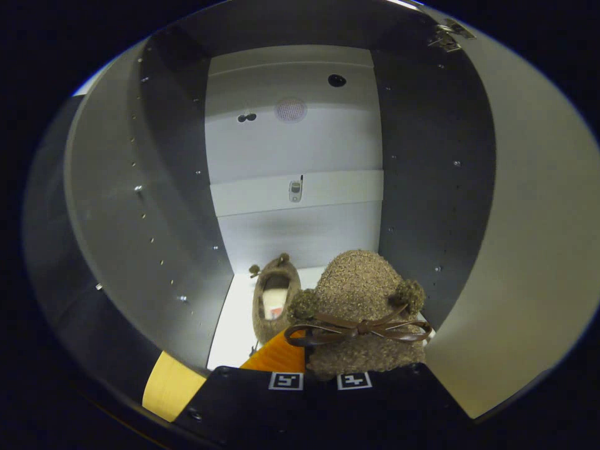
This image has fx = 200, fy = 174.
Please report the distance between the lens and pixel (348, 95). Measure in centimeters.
32.1
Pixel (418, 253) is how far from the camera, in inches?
11.2
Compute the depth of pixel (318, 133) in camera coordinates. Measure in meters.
0.350
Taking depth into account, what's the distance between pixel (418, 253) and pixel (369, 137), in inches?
10.4
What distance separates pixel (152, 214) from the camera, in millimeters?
190
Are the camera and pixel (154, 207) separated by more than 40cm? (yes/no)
no
